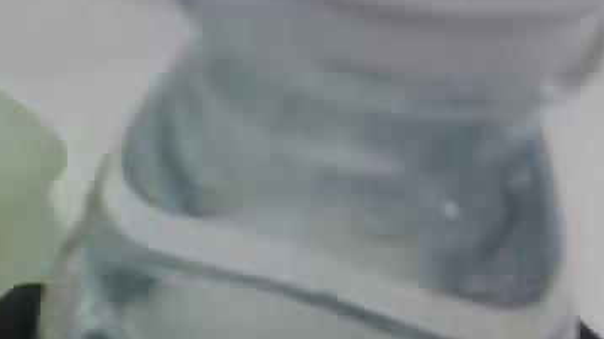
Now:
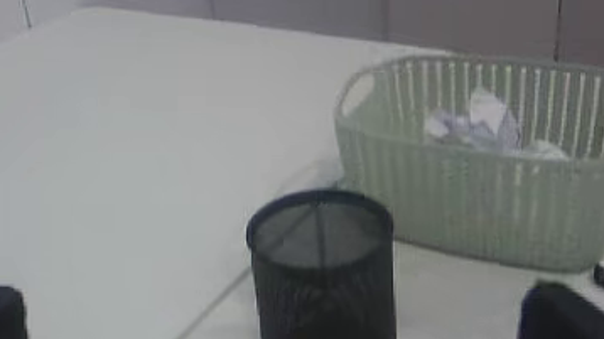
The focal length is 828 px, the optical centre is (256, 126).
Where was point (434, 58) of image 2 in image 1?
out of view
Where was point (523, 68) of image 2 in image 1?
out of view
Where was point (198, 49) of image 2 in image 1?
out of view
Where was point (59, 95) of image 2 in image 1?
out of view
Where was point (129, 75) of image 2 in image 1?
out of view
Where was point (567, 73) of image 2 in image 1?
out of view
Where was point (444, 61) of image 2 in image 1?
out of view
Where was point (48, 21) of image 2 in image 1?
out of view
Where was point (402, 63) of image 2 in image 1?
out of view
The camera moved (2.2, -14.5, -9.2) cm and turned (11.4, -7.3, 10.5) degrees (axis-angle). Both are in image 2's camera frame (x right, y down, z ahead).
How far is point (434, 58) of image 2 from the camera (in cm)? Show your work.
Match in image 1: out of view, so can't triangulate
Depth ≈ 69.4 cm
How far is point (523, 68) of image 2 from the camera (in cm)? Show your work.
Match in image 1: out of view, so can't triangulate
Depth ≈ 66.3 cm
